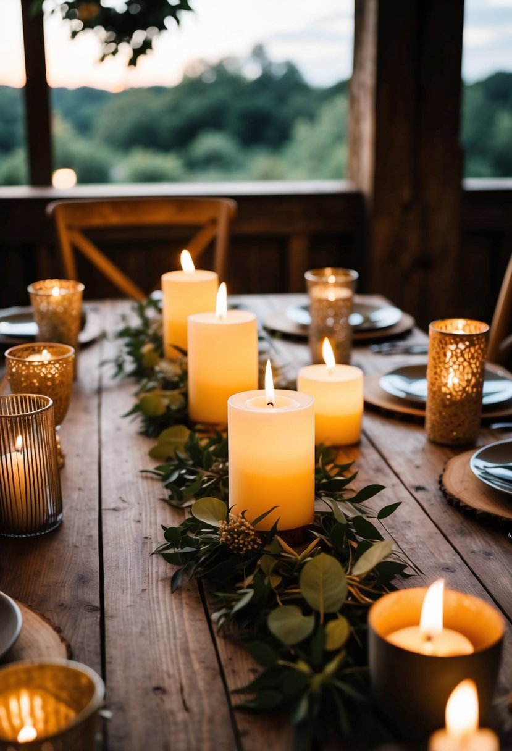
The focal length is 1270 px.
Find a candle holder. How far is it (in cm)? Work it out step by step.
Location: (429, 674)
Edges: (381, 715), (482, 601)
Size in the image = √((482 - 381)² + (715 - 601)²) = 152 px
Actual size ≈ 10.9 cm
Distance = focal length × actual size / size in the image = 1270 × 10.9 / 152 = 91.1 cm
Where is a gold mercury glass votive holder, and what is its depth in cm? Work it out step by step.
Location: (455, 380)
Edges: (450, 443), (459, 318)
Size in the image = √((459 - 450)² + (443 - 318)²) = 125 px
Actual size ≈ 14.1 cm
Distance = focal length × actual size / size in the image = 1270 × 14.1 / 125 = 143.3 cm
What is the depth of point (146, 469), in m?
1.398
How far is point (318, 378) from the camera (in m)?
1.454
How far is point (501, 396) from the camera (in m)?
1.599
